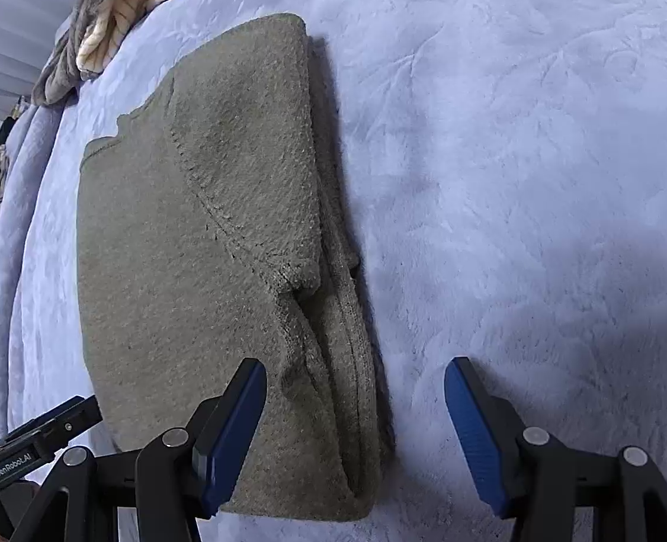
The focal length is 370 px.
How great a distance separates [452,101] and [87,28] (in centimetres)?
52.8

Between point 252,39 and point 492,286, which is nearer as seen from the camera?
point 492,286

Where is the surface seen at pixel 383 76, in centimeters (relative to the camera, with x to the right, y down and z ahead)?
(2.3, -9.5, 15.9)

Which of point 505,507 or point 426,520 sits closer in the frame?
point 505,507

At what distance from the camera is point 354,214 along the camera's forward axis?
0.522 feet

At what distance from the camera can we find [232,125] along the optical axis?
0.172m

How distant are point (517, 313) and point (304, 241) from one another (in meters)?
0.085

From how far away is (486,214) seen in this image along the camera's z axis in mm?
124

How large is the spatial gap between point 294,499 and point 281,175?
14.0 cm

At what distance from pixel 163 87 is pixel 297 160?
0.505 feet

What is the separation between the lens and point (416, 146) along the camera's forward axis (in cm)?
14.6

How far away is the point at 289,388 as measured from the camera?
5.44 inches

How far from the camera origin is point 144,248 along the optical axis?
0.200m

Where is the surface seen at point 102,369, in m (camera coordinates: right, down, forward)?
(-0.162, 0.068, 0.210)

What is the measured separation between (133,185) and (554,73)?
0.828 feet

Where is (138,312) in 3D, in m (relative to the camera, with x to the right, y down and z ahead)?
(-0.117, 0.024, 0.195)

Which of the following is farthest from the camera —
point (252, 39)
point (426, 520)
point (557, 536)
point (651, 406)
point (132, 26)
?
point (132, 26)

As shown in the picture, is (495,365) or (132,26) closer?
(495,365)

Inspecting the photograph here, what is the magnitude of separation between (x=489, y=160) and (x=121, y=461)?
0.154m

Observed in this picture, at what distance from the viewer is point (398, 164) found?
0.149 metres

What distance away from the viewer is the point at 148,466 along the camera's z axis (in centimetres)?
6.4

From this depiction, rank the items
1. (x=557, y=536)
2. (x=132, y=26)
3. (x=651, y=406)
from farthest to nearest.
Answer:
(x=132, y=26) > (x=651, y=406) > (x=557, y=536)

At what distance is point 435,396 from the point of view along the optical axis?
0.415ft
